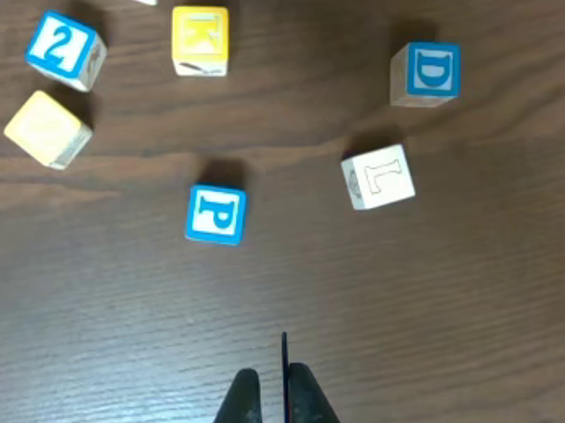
width of the yellow-faced cube at 197,25? (Unit: m) Round it. Answer: ~0.03 m.
